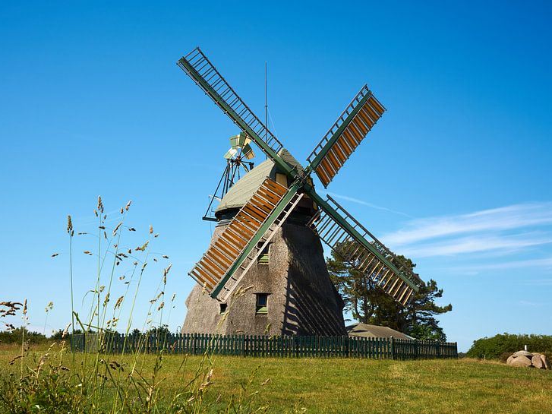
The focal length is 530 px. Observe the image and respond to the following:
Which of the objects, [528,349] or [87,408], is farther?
[528,349]

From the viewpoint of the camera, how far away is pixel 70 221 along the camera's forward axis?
10.9ft

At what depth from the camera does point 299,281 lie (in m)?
19.4

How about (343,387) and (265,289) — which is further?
(265,289)

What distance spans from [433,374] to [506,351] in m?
19.2

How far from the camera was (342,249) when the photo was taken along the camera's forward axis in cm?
1955

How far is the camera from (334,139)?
20.1 metres

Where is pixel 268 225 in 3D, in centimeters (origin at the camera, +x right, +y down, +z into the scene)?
(-26, 64, 1770)

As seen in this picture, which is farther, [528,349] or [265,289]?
[528,349]

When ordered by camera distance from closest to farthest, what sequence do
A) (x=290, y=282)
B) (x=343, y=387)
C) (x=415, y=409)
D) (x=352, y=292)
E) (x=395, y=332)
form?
(x=415, y=409), (x=343, y=387), (x=290, y=282), (x=395, y=332), (x=352, y=292)

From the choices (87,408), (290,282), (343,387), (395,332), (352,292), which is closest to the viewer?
(87,408)

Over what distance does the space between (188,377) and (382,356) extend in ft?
30.4

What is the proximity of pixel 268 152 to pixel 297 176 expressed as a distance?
1408 millimetres

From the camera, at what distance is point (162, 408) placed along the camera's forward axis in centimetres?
498

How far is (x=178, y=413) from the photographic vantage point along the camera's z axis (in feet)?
12.2

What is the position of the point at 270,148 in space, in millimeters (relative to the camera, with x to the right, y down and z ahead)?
(-195, -2135, 19296)

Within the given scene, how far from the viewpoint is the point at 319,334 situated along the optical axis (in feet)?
63.9

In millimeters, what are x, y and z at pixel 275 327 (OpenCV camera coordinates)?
(-28, 4340, 18985)

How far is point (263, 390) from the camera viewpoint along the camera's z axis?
10974 millimetres

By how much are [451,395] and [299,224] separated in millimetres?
9641

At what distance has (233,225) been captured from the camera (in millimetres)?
17469

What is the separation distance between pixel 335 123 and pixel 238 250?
6530mm

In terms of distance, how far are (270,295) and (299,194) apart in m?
3.81
